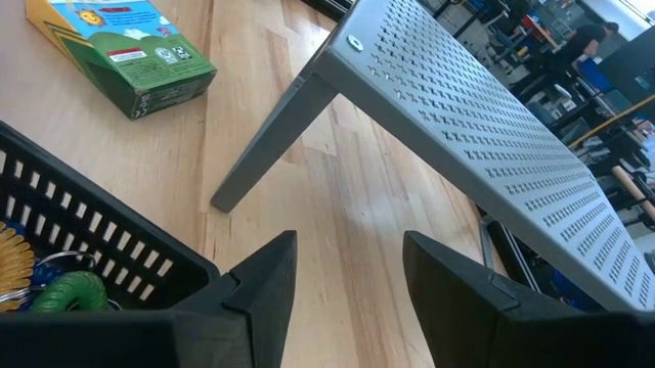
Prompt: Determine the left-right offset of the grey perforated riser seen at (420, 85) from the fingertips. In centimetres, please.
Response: Maybe 4.1 centimetres right.

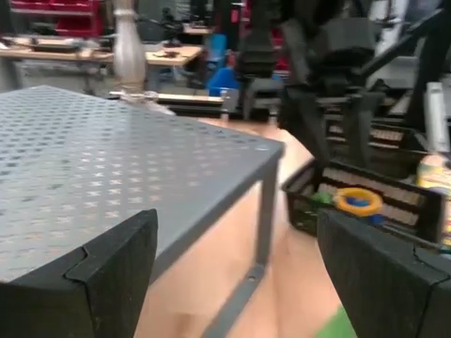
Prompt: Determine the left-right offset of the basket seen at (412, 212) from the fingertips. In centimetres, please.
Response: Maybe 22.6 centimetres right.

